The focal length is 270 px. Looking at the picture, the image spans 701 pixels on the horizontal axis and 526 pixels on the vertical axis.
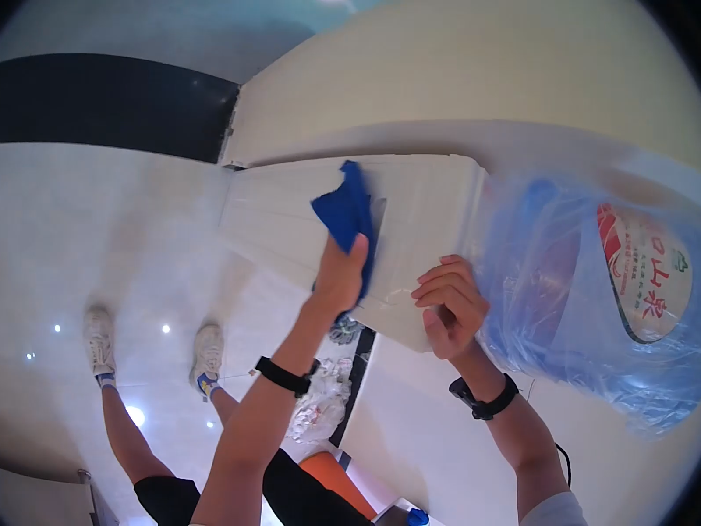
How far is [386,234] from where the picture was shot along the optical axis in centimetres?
35.0

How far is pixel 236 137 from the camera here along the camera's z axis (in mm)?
688

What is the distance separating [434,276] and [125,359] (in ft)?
3.51

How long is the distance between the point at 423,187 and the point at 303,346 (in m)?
0.25

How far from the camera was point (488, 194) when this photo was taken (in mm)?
286

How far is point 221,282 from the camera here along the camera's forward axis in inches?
32.90

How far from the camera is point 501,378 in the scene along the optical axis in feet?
0.97

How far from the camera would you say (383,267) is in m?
0.35

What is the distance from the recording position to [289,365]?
312mm

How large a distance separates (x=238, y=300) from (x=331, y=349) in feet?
2.00

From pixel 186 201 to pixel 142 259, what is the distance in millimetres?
243

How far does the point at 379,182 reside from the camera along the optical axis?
1.196ft

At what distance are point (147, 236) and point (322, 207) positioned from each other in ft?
2.21

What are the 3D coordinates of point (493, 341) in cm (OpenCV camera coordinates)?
(16.6, 8.8, 27.0)

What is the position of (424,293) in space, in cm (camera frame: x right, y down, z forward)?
(8.1, 3.2, 28.3)

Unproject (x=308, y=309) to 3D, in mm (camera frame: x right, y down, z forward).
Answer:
(-55, 61, 348)

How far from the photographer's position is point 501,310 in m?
0.24
